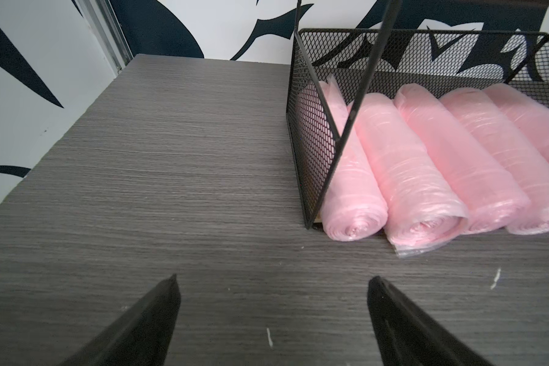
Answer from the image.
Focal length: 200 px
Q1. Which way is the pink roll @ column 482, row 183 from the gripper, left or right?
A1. right

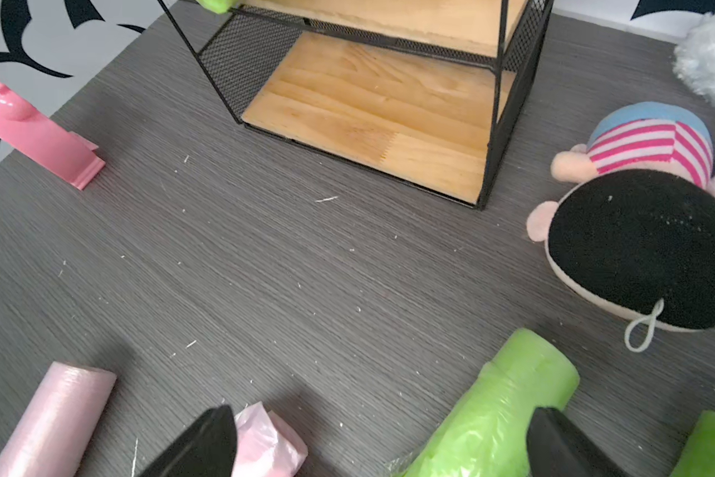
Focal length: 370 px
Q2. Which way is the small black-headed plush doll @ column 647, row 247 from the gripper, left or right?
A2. right

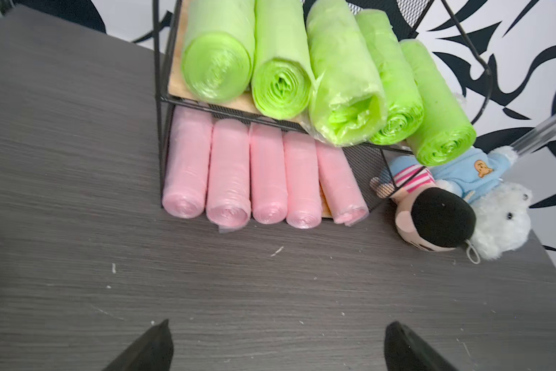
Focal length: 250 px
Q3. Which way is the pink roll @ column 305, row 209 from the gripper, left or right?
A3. right

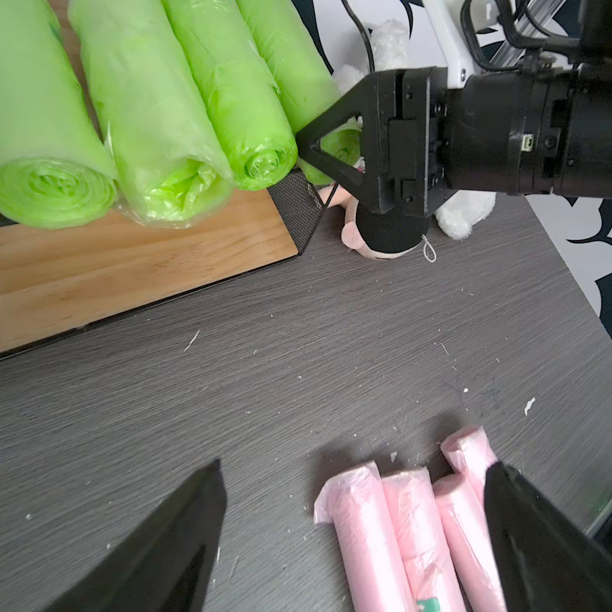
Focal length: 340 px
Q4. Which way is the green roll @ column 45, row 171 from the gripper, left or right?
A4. left

